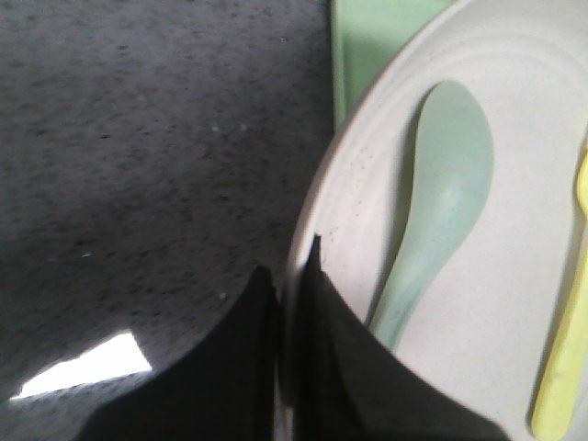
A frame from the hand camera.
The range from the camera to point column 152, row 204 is 21.7 cm.
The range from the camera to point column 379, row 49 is 29.9 cm.
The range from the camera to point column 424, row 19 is 32.3 cm.
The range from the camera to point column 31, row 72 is 19.8 cm.
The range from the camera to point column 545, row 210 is 20.3 cm.
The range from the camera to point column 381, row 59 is 29.9 cm.
